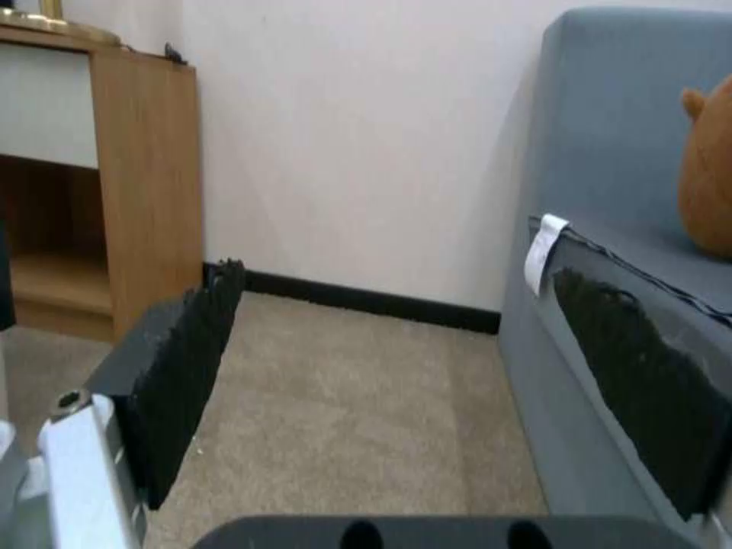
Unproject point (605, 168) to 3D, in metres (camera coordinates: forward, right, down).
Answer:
(0.725, 0.469, -0.158)

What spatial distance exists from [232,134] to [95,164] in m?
0.359

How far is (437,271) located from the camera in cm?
99.0

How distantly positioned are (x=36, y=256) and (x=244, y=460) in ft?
2.494

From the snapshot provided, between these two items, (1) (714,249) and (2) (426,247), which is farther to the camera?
(2) (426,247)

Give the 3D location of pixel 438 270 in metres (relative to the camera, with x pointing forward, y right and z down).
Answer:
(0.988, 0.190, -0.011)

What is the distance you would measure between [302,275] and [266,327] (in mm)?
174

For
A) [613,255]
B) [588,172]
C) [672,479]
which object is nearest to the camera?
[672,479]

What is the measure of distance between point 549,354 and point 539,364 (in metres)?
0.048

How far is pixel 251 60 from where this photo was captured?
939 mm

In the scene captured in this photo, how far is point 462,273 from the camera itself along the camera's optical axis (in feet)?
3.221

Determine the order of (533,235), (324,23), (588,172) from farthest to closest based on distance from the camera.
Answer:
(324,23) → (588,172) → (533,235)

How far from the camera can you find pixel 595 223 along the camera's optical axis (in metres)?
0.561

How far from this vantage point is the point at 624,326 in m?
0.096

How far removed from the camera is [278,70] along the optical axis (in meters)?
0.935

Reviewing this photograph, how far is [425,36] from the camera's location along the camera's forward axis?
87.2 centimetres

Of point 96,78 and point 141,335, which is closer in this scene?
point 141,335

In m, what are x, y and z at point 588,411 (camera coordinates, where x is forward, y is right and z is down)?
(0.414, 0.249, 0.114)

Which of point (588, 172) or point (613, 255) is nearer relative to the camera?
point (613, 255)

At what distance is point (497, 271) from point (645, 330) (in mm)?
918

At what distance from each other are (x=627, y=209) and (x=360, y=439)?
614 mm

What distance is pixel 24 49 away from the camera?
0.646 m

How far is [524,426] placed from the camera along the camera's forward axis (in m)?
0.660
